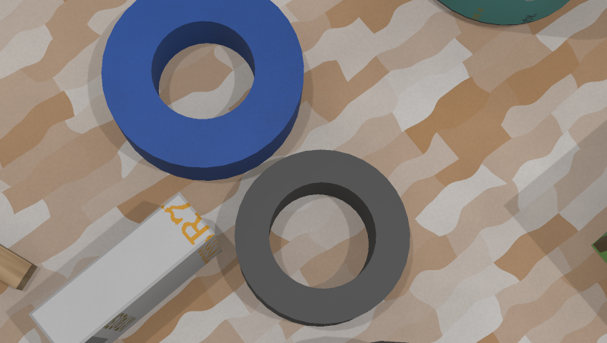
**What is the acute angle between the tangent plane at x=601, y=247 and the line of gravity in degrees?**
0

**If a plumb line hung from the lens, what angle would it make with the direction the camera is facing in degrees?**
13

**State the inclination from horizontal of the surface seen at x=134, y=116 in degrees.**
0

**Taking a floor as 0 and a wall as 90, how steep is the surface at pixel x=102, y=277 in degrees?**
0

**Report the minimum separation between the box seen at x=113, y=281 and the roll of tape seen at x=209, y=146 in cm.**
1.1

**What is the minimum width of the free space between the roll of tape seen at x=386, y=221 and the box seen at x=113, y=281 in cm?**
0.5

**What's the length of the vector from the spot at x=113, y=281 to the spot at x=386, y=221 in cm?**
8.2

